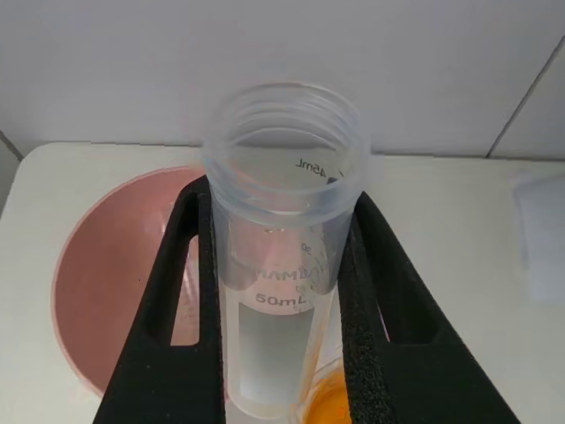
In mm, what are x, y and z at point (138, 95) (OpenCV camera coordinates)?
(-105, -84, 347)

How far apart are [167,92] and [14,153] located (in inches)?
7.60

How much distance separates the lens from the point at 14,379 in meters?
0.331

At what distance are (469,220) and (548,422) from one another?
14.0cm

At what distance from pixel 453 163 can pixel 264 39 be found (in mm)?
190

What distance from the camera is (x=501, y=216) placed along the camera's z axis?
38.1 cm

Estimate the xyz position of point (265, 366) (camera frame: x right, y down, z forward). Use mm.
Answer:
(-5, 42, 134)

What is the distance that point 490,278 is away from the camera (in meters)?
0.361

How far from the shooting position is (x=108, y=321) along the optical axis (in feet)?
1.028

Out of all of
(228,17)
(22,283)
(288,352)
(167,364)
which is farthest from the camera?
(22,283)

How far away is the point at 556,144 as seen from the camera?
0.388m

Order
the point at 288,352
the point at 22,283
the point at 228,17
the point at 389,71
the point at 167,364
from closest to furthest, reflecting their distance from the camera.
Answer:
the point at 167,364 < the point at 288,352 < the point at 228,17 < the point at 389,71 < the point at 22,283

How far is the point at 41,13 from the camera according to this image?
0.277m

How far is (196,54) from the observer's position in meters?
0.308

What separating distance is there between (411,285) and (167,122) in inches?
12.55

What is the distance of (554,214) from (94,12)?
1.132 feet

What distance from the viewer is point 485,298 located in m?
0.355

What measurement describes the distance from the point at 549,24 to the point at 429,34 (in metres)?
0.063

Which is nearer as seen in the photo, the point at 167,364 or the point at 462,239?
the point at 167,364

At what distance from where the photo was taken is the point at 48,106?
1.185 feet

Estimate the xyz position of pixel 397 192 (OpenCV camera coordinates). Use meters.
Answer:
(0.087, -0.015, 0.390)

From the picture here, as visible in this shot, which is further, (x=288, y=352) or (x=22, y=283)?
(x=22, y=283)

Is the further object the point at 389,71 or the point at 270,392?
the point at 389,71
